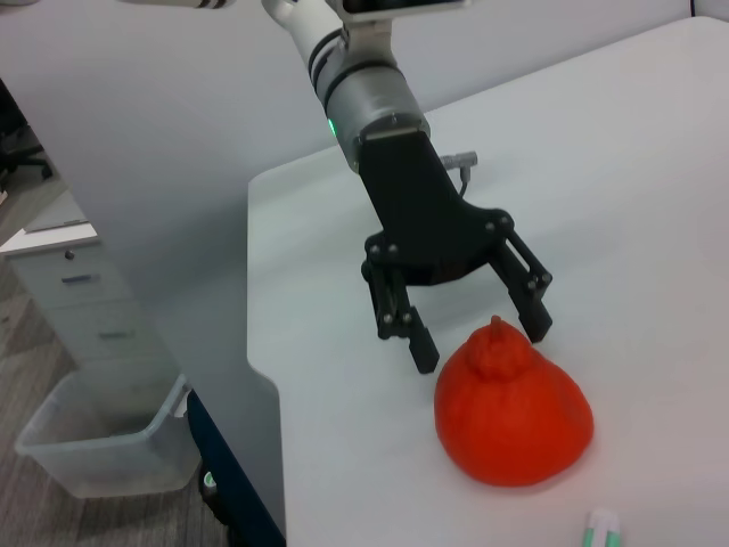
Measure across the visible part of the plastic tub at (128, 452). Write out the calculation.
True span ≈ 30.7 cm
Edges: (107, 374), (107, 496)
Span in pixels = 496 − 374 = 122 px
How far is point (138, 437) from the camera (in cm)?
150.2
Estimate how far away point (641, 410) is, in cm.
37.7
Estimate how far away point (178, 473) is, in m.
1.57
